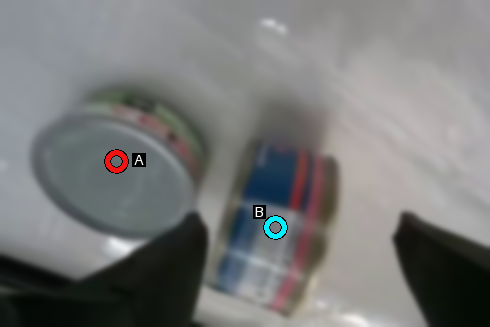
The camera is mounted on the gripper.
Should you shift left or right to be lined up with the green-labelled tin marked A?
Left.
